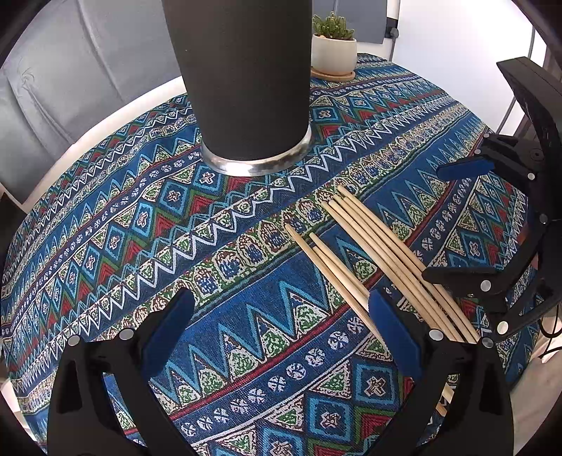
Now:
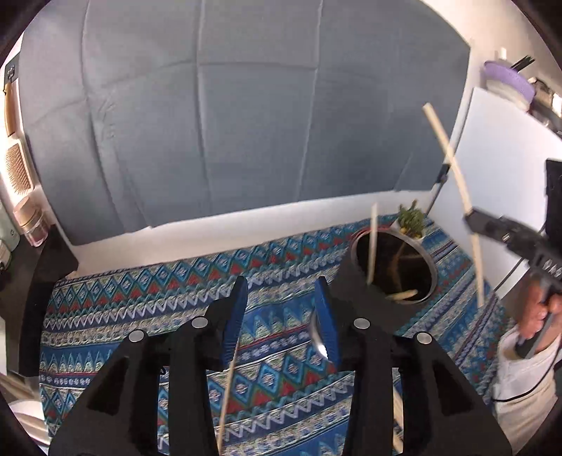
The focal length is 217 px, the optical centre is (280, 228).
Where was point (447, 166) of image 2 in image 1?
[394, 20]
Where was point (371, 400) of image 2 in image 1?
on the gripper
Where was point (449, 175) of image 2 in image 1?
[399, 29]
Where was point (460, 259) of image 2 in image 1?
[429, 87]
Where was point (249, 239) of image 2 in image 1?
hidden
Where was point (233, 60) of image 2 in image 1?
out of view
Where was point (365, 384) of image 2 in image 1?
on the gripper
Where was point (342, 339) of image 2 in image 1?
on the gripper
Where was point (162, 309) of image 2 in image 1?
[68, 196]
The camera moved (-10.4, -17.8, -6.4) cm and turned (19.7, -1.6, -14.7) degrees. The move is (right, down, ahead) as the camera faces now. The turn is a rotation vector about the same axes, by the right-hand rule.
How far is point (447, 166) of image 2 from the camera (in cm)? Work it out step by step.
In image 1: (394, 20)
Lens distortion: too large to triangulate
Depth ≈ 63.6 cm
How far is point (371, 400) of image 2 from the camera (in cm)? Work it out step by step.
In image 1: it moves with the camera, so can't triangulate
Depth ≈ 4.1 cm
